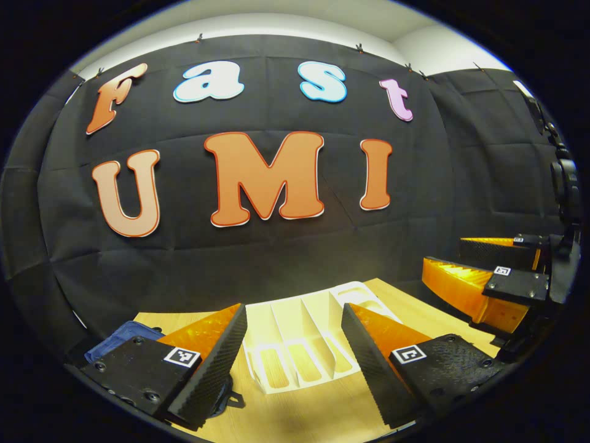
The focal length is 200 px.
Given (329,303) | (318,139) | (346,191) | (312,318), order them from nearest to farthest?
(312,318) < (329,303) < (318,139) < (346,191)

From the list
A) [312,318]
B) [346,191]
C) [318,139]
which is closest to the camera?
[312,318]

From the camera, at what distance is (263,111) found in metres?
0.546

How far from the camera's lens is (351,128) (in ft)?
2.110

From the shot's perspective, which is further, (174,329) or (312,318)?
(174,329)

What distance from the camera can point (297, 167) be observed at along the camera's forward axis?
0.615 meters

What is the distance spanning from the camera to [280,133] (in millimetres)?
581

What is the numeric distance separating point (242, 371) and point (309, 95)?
1015 mm

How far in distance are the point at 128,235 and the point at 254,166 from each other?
1.762 ft

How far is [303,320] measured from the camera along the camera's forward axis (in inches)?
20.82

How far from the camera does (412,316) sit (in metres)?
0.539

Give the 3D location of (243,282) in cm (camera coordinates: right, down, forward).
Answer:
(-19.3, 26.0, 69.1)

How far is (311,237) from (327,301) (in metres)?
0.273

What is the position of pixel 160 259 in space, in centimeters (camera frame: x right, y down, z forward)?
(-48.6, 15.5, 57.7)

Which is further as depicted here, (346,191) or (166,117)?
(346,191)

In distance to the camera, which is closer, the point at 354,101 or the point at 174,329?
the point at 174,329

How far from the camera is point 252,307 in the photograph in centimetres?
47.4

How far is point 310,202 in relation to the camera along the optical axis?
26.14 inches

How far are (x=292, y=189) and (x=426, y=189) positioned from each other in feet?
2.389

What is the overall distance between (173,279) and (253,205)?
446mm

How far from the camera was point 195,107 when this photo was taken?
47.6cm

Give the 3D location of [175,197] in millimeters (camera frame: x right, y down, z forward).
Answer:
(-376, -88, 535)

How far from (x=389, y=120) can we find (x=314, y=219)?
602 mm
